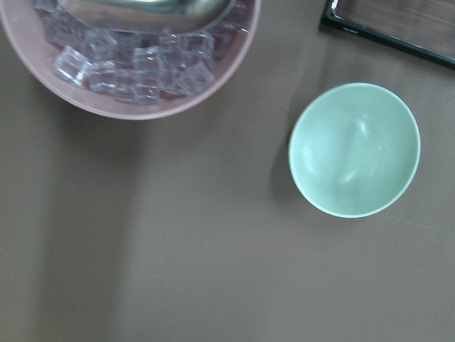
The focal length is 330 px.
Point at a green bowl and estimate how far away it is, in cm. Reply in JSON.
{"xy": [354, 144], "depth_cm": 39.3}
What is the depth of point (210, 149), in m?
0.379
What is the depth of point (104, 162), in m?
0.367
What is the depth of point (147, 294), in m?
0.395
